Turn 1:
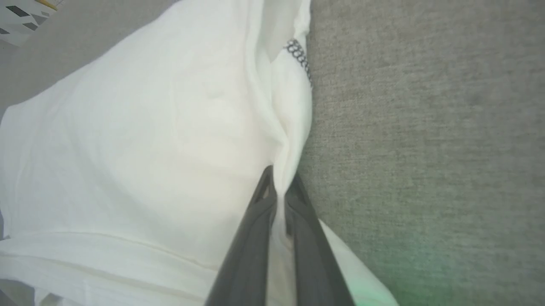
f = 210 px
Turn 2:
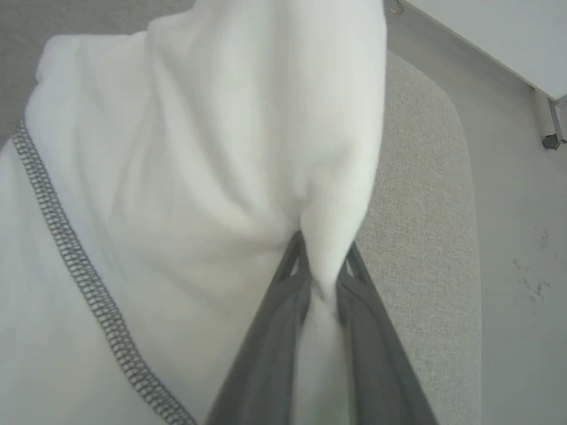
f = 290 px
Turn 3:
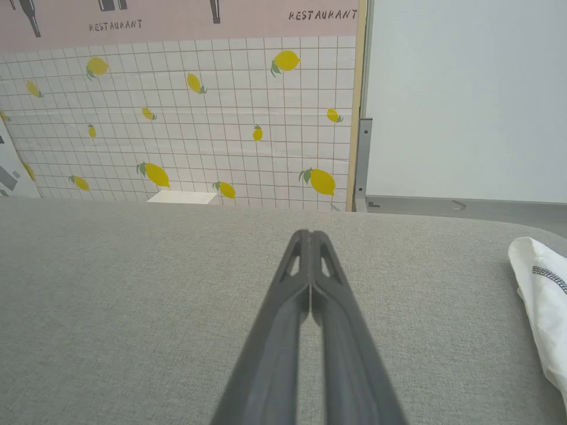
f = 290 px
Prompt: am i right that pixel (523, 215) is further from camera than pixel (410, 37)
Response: Yes

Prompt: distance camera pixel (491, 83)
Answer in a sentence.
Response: From the viewpoint of this photo, pixel (491, 83) is 85.1 centimetres away.

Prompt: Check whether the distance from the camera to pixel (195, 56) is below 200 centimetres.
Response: Yes

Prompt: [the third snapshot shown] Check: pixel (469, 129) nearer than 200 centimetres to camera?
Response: Yes

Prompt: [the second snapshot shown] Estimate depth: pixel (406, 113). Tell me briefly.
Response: The distance from the camera to pixel (406, 113) is 27.3 centimetres.

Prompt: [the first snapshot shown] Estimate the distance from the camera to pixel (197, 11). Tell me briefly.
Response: The depth of pixel (197, 11) is 13.8 centimetres.

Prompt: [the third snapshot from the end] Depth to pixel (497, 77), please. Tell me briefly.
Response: The photo places pixel (497, 77) at a depth of 6.9 centimetres.

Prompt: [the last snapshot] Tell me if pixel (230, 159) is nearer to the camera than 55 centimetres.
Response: No

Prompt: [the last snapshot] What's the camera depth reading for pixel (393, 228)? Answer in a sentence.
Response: From where the picture was taken, pixel (393, 228) is about 39.2 centimetres away.

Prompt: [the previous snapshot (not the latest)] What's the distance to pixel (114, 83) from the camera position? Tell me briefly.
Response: From the lens, pixel (114, 83) is about 16.0 centimetres away.

